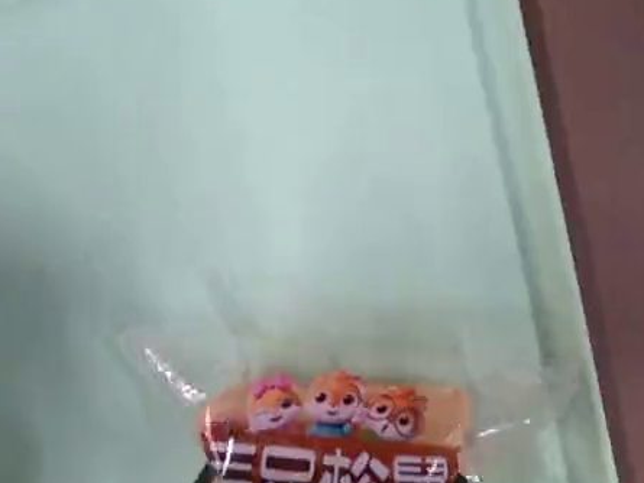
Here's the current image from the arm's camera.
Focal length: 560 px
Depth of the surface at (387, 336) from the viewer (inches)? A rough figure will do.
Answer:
About 7 inches.
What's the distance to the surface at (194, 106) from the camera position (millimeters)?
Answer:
About 185 millimeters.
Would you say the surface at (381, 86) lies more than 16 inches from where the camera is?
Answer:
No.
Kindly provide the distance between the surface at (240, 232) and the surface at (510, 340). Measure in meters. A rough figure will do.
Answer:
About 0.09 meters.
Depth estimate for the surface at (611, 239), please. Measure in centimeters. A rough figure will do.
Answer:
About 17 centimeters.
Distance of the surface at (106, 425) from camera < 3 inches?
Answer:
No.
